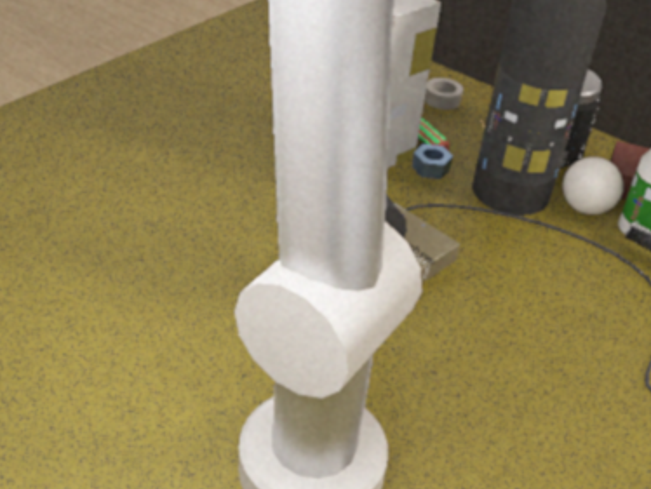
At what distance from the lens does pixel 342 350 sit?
518mm

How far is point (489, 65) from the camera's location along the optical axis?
1559mm

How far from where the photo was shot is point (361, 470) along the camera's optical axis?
2.123 feet

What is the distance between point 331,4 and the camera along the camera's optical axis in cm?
42.2

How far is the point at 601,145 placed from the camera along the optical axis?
1.09 meters

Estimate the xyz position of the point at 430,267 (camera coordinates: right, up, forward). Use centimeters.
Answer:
(10.2, -2.2, 86.0)

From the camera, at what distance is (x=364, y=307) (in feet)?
1.75

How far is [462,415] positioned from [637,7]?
2.848 feet

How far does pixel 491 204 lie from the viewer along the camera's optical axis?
3.174 ft

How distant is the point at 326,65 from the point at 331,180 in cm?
6.8

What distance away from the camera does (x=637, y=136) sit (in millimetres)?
1447

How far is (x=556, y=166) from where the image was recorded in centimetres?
93.9

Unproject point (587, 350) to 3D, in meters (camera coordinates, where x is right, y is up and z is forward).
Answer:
(0.239, -0.097, 0.812)

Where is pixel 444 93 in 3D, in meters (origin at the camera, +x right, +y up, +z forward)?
(0.157, 0.199, 1.158)
